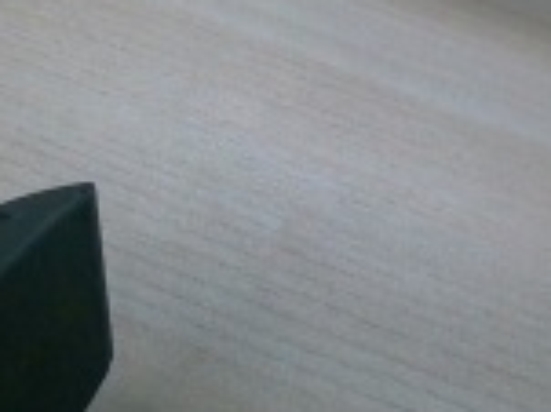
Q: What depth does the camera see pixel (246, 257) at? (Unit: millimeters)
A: 162 mm.
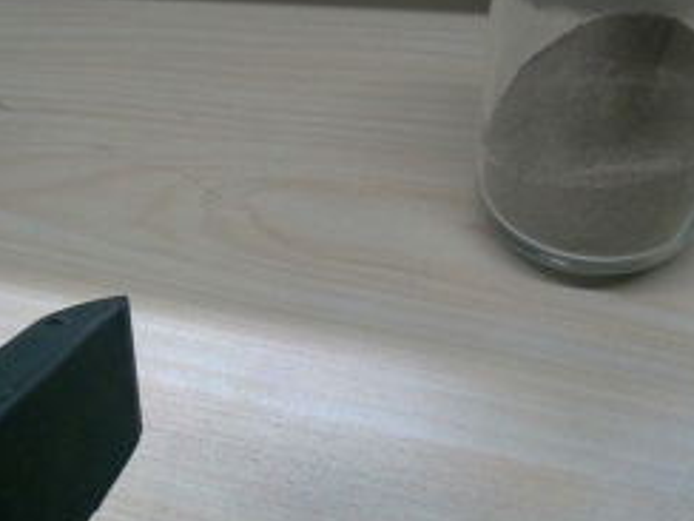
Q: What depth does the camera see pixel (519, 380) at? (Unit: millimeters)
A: 199 mm.
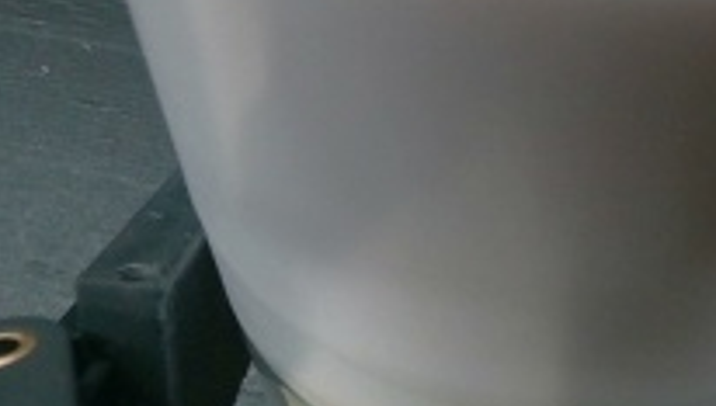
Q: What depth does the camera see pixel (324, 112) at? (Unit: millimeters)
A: 45 mm.
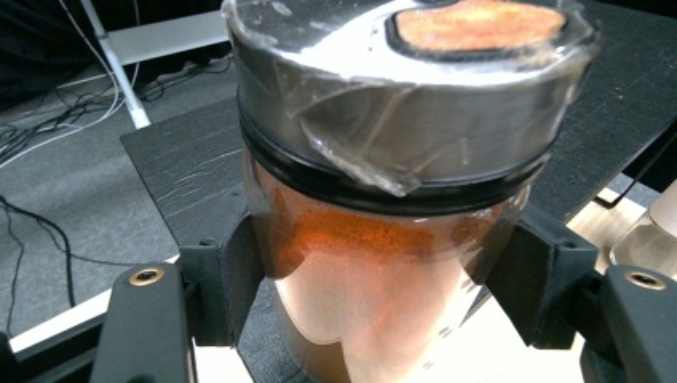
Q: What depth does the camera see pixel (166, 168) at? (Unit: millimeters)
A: 185 mm.
